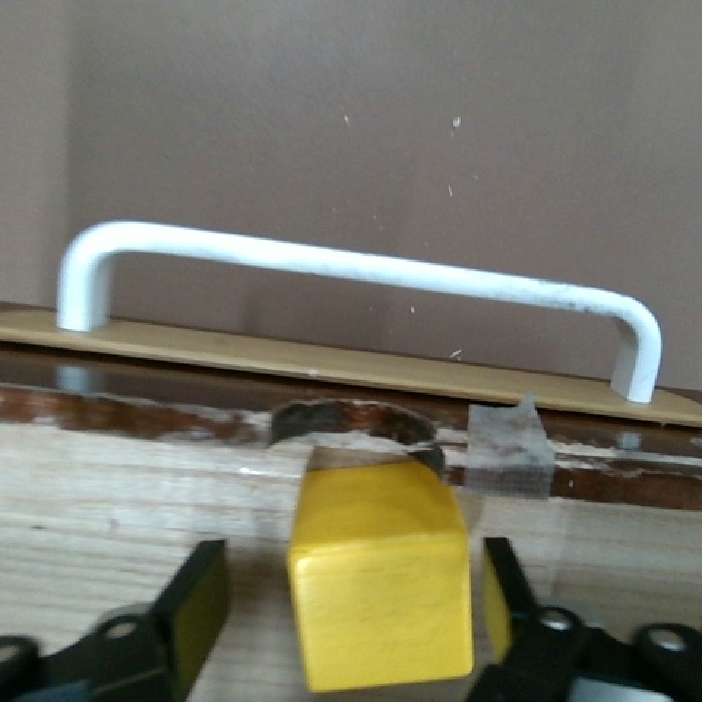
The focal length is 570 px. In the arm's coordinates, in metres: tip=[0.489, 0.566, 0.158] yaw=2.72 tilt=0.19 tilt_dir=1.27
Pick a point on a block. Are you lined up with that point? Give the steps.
Block: pixel (378, 575)
Spot straight below the gripper: (355, 559)
Error right in the picture ≈ 0.006 m
Error up in the picture ≈ 0.006 m (measured in the arm's xy plane; from this camera angle, the point appears below the landing spot)
Picture right, in the arm's axes = (cos(yaw), sin(yaw)) = (cos(2.72), sin(2.72)) = (-0.912, 0.409)
Picture up, in the arm's axes = (-sin(yaw), cos(yaw)) = (-0.409, -0.912)
Move = error right × picture right + error up × picture up = 0.006 × (-0.912, 0.409) + 0.006 × (-0.409, -0.912) = (-0.008, -0.003) m
Target = tip + move = (0.489, 0.566) + (-0.008, -0.003) = (0.481, 0.563) m
Distance to move = √((-0.008)² + (-0.003)²) = 0.009 m
Lined up (within 0.02 m)? 0.009 < 0.02, so yes
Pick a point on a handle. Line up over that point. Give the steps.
Handle: pixel (360, 271)
Spot straight below the gripper: (355, 559)
Error right in the picture ≈ 0.003 m
Error up in the picture ≈ 0.083 m
Picture right, in the arm's axes = (cos(yaw), sin(yaw)) = (cos(2.72), sin(2.72)) = (-0.912, 0.409)
Picture up, in the arm's axes = (-sin(yaw), cos(yaw)) = (-0.409, -0.912)
Move = error right × picture right + error up × picture up = 0.003 × (-0.912, 0.409) + 0.083 × (-0.409, -0.912) = (-0.037, -0.074) m
Target = tip + move = (0.489, 0.566) + (-0.037, -0.074) = (0.452, 0.492) m
Distance to move = √((-0.037)² + (-0.074)²) = 0.083 m
Lined up before the move (within 0.02 m)? 0.083 ≥ 0.02, so no
